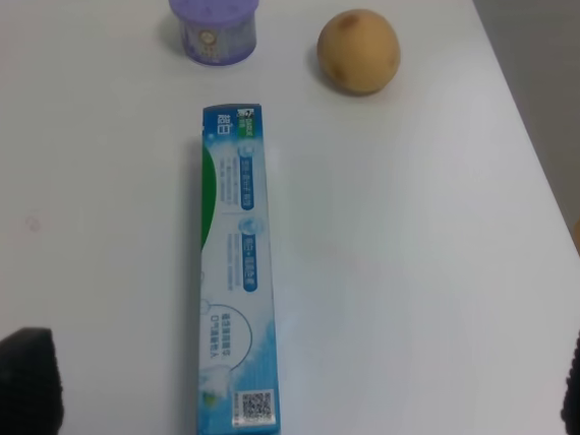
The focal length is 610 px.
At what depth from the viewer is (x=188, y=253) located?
1.365ft

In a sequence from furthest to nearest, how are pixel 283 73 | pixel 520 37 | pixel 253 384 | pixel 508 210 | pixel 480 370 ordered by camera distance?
pixel 520 37 > pixel 283 73 > pixel 508 210 > pixel 480 370 > pixel 253 384

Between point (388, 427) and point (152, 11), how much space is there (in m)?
0.439

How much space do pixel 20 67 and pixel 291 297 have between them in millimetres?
327

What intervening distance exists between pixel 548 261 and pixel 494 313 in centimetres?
6.0

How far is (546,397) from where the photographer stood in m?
0.352

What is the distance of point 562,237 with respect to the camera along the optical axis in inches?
16.68

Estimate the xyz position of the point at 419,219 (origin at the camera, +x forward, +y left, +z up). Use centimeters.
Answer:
(43.4, -9.2, -0.1)

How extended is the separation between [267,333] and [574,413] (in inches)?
8.44

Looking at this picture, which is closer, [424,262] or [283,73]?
[424,262]

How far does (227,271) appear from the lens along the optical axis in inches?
13.57

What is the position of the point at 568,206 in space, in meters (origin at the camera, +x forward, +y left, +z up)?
(1.092, -0.495, 0.019)

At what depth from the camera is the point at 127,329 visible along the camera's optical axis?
0.380m

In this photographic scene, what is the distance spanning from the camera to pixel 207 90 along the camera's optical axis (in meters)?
0.519

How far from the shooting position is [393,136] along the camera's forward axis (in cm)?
48.6

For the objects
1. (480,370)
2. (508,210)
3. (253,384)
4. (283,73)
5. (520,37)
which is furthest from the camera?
(520,37)

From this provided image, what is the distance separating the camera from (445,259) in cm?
41.3

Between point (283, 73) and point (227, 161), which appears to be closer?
point (227, 161)

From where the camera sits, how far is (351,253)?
41.6cm

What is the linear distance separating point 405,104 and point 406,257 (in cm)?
15.6

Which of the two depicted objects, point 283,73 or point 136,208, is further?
point 283,73

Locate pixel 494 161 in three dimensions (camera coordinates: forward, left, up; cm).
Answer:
(46.9, -15.6, 4.3)

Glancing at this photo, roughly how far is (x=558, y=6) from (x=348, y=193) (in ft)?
1.403
